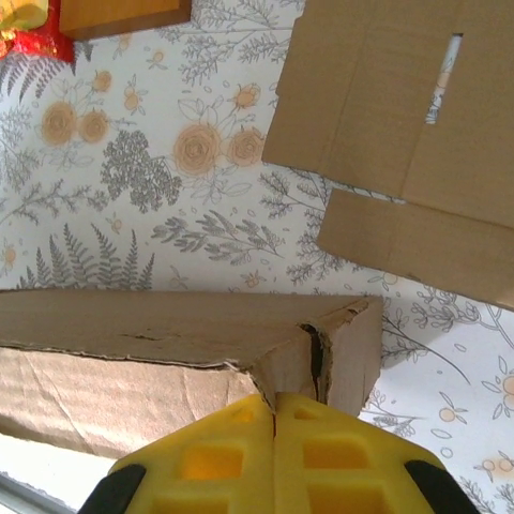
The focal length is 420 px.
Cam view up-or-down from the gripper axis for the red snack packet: up
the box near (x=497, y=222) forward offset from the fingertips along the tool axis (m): 0.161
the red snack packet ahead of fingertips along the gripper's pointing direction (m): 0.336
